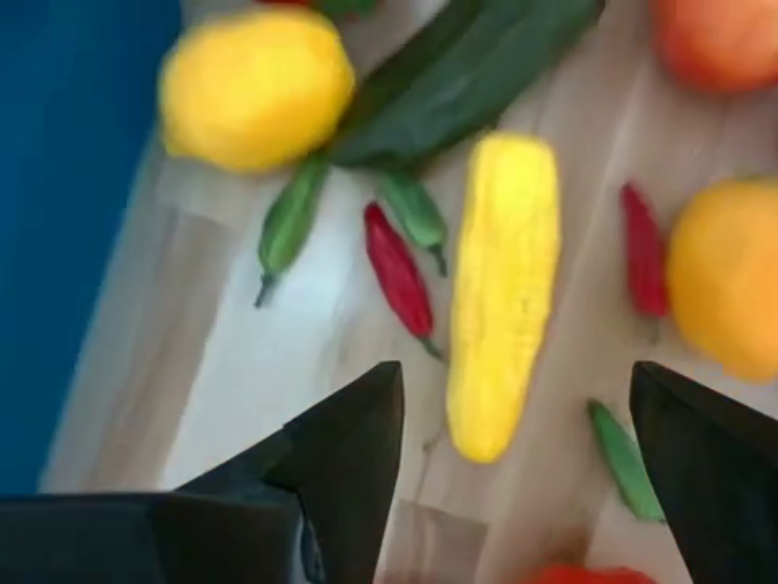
The remaining forward travel before the fingers are even with the yellow corn cob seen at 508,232 is 0.081 metres.
The remaining forward travel before the fingers are even with the red chili seen at 404,289 is 0.096 metres.
Compared with the jaws, the red chili seen at 404,289 is off to the left.
To point right at the yellow corn cob, the image-frame shift for the gripper is up.
